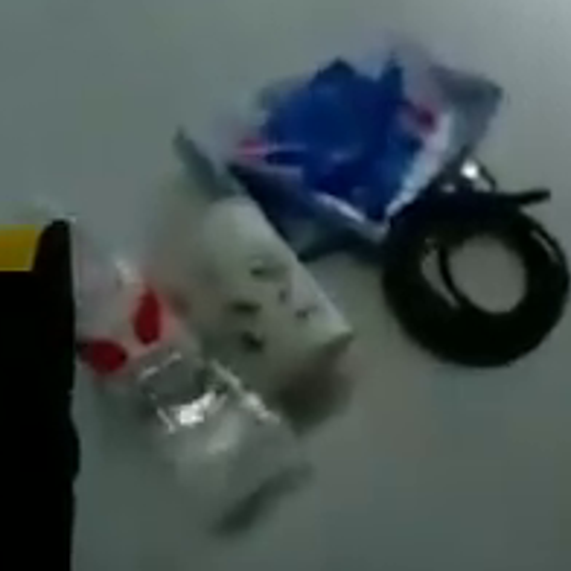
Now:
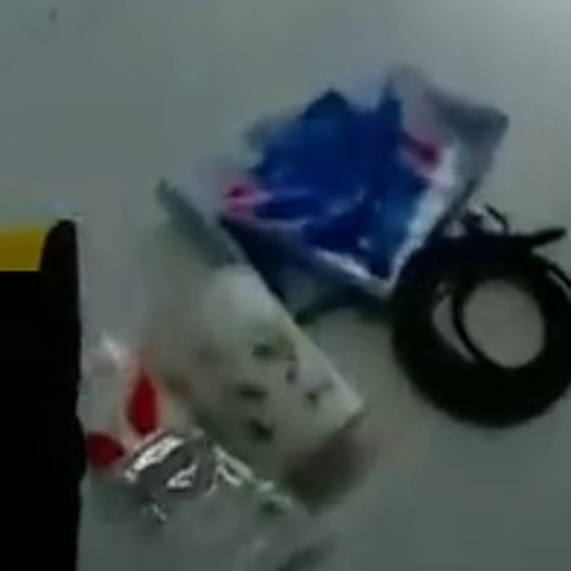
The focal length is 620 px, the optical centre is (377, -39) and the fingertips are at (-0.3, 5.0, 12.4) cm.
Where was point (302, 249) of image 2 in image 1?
[302, 194]
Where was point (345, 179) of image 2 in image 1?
[346, 134]
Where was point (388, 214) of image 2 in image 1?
[386, 168]
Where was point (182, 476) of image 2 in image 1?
[179, 384]
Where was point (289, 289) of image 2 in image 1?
[290, 230]
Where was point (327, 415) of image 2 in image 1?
[315, 332]
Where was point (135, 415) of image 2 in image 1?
[140, 325]
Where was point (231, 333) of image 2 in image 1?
[231, 255]
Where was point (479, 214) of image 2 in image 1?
[471, 176]
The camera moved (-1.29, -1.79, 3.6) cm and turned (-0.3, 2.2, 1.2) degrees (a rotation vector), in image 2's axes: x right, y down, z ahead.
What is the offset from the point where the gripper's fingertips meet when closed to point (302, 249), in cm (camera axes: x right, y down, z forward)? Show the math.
Same point in image 1: (302, 194)
Lens distortion: too large to triangulate
Depth by eye ≈ 28.6 cm
Right of the camera ≈ -3.8 cm
Down from the camera ≈ 14.4 cm
From the fingertips = (right, down, depth) - fingertips = (-3.8, 14.4, 28.6) - (-0.3, 5.0, 12.4) = (-3.5, 9.4, 16.2) cm
Would closing now pinch that exact spot? no
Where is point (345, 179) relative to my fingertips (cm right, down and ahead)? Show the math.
Same point in image 1: (346, 134)
Lens distortion: too large to triangulate
Depth by eye ≈ 33.7 cm
Right of the camera ≈ -1.9 cm
Down from the camera ≈ 12.3 cm
From the fingertips = (right, down, depth) - fingertips = (-1.9, 12.3, 33.7) - (-0.3, 5.0, 12.4) = (-1.6, 7.3, 21.3) cm
Would closing now pinch that exact spot? no
